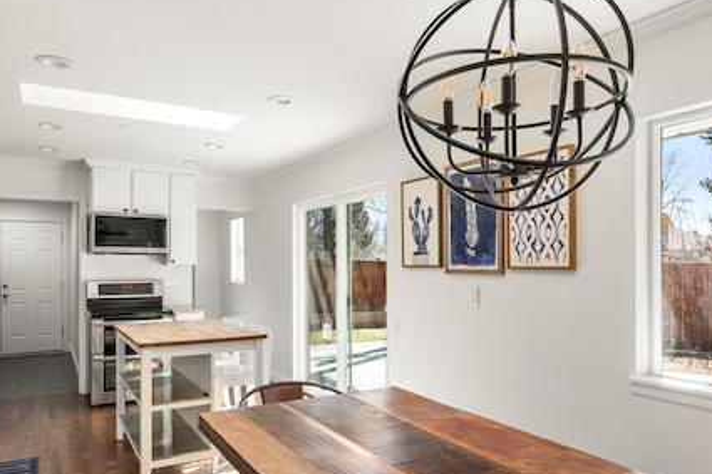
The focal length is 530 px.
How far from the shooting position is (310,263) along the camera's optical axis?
5409 millimetres

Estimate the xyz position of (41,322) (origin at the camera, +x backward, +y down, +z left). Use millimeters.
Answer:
(-7397, 1225, 4454)

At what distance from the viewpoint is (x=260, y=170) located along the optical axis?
580cm

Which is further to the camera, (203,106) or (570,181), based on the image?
(203,106)

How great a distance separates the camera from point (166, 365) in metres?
3.86

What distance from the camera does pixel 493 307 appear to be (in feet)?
9.84

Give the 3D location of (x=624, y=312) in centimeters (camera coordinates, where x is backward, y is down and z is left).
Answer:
(-236, 35, -122)

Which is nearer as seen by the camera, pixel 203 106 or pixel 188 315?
pixel 203 106

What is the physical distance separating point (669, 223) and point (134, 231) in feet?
15.2

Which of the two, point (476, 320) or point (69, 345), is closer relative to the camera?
point (476, 320)

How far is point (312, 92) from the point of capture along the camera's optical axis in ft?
10.7

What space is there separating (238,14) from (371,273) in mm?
2598

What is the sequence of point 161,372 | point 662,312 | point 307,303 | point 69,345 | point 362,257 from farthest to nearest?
point 69,345 → point 307,303 → point 362,257 → point 161,372 → point 662,312

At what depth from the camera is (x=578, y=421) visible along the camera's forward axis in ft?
8.18

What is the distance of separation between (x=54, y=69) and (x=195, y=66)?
0.75 metres

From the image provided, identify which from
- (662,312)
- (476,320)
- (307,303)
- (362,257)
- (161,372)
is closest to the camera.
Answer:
(662,312)

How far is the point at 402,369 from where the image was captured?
12.4 feet

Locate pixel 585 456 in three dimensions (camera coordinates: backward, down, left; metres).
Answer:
(-1.46, 0.63, -0.66)

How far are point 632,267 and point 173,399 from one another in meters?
2.65

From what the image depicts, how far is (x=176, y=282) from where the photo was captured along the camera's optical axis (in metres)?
5.80

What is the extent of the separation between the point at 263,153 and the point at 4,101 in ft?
6.71

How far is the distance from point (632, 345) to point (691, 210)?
0.64m

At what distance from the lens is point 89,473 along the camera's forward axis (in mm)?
3219
